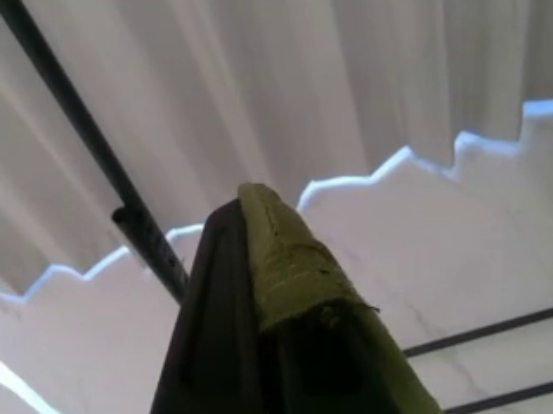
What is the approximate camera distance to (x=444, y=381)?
1168 mm

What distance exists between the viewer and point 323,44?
1230 mm

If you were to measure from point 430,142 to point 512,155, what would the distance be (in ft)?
0.66

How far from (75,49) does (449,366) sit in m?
1.00

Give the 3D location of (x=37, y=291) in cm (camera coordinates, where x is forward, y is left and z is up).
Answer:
(155.6, 69.6, -24.8)

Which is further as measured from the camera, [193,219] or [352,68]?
[193,219]

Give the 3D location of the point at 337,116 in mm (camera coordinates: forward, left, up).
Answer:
(1388, -140, 214)

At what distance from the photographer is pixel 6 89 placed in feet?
3.62

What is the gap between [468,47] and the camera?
1302mm

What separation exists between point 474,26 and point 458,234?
461 mm

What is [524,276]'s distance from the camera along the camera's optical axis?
50.51 inches

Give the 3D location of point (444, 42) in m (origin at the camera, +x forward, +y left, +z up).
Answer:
(1.251, -0.347, 0.344)

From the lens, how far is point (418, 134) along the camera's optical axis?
58.11 inches

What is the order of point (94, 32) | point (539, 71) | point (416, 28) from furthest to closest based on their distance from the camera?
point (539, 71), point (416, 28), point (94, 32)

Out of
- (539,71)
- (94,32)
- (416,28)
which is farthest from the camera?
(539,71)

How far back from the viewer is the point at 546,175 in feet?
4.70

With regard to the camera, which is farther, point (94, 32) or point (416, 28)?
point (416, 28)

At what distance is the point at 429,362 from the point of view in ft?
3.93

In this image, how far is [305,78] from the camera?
1.30 meters

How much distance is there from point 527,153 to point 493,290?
0.40 m

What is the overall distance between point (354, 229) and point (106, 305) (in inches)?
27.03

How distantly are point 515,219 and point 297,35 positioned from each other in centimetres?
65.8

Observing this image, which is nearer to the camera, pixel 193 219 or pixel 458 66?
pixel 458 66
